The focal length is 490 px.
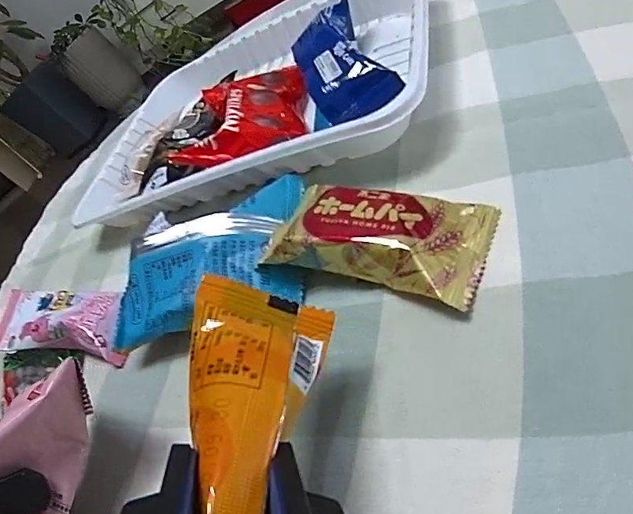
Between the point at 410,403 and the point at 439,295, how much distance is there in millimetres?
36

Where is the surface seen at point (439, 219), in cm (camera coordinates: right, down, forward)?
(4.5, -1.4, 17.3)

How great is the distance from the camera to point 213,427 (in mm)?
116

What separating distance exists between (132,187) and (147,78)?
7.240 ft

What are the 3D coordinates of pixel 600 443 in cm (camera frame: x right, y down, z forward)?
(8.0, 4.5, 10.9)

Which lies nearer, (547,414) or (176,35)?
(547,414)

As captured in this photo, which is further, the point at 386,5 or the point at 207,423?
the point at 386,5

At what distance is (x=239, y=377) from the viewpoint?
4.97 inches

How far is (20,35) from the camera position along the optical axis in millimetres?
2019

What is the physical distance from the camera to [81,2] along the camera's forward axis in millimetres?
2110

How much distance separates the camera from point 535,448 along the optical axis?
0.388 ft

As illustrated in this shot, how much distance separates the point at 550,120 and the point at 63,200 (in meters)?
0.469

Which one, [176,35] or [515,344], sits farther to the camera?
[176,35]

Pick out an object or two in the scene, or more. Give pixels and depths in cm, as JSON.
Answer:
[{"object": "gold biscuit packet", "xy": [385, 240], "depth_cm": 16.5}, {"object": "orange sachet", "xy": [251, 388], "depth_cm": 12.4}]

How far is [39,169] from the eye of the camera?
9.135 ft

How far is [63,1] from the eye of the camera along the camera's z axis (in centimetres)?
208.7

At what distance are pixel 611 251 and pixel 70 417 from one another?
0.683 ft

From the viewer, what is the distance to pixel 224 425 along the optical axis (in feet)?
0.380
